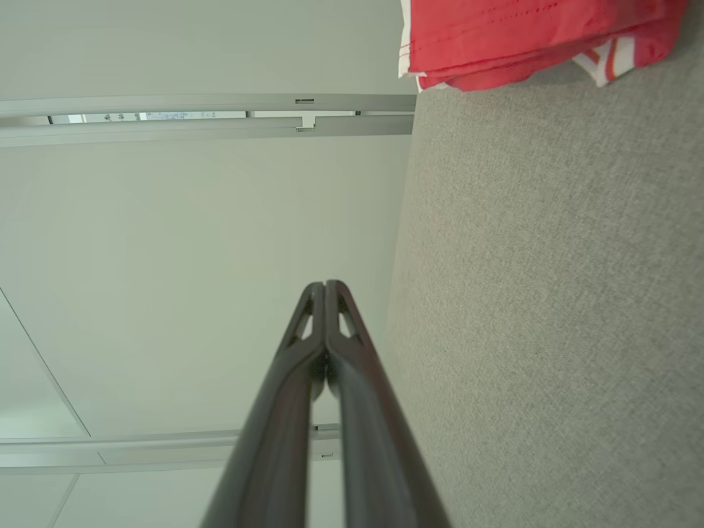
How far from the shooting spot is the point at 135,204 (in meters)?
0.716

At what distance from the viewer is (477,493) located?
0.295 meters

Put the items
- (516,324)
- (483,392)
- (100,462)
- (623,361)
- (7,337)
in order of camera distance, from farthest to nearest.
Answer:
(100,462) → (7,337) → (483,392) → (516,324) → (623,361)

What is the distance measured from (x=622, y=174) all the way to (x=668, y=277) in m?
0.044

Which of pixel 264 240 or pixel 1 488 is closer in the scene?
pixel 264 240

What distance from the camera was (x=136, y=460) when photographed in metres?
1.123

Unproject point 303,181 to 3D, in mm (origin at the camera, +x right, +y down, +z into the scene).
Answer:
(-103, -173, 756)

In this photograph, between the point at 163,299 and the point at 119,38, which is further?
the point at 163,299

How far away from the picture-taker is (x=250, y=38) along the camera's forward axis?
607 mm

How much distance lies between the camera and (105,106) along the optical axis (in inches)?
23.64

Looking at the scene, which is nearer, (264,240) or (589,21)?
(589,21)

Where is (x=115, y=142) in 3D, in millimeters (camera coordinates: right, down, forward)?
(-446, -230, 638)

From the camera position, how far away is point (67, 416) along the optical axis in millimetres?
1011

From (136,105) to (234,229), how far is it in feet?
0.981

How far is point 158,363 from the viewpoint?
954 mm

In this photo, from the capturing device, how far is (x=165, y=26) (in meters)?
0.574

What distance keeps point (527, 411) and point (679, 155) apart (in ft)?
0.509

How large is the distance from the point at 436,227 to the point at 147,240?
0.677 m

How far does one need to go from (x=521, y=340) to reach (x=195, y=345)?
2.956 feet

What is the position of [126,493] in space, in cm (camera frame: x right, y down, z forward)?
(-71.0, 72.7, 106.4)

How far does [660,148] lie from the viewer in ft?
0.465

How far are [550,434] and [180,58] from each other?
0.728 metres

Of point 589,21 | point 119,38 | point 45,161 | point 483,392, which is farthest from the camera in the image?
point 45,161
